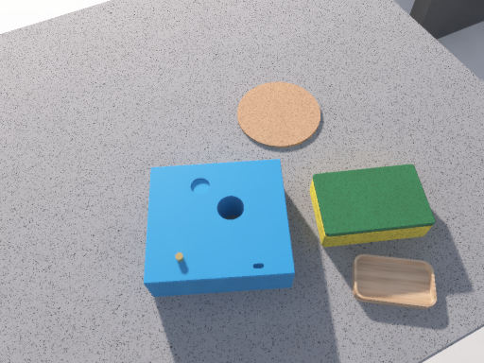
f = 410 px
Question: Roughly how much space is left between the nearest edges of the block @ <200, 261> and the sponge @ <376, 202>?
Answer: Approx. 33 mm

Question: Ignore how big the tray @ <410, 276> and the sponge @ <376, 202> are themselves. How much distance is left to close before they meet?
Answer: Approx. 15 mm

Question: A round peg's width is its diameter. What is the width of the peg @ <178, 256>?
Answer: Approx. 7 mm

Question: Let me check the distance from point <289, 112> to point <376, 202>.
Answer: Approx. 166 mm

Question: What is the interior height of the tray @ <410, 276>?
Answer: Approx. 8 mm

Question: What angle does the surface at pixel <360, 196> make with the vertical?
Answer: Approx. 90 degrees

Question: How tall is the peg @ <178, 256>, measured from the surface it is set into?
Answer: Approx. 6 mm

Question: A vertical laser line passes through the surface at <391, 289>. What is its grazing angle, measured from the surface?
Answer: Approx. 90 degrees

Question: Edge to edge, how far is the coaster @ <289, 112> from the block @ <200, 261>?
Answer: Approx. 45 mm

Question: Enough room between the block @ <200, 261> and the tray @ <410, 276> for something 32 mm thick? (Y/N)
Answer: Y

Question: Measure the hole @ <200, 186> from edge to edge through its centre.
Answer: Approx. 19 mm

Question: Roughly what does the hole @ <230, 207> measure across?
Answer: Approx. 27 mm

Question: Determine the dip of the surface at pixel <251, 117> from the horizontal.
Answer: Approx. 0 degrees

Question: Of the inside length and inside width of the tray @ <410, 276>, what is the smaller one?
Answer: Approx. 40 mm

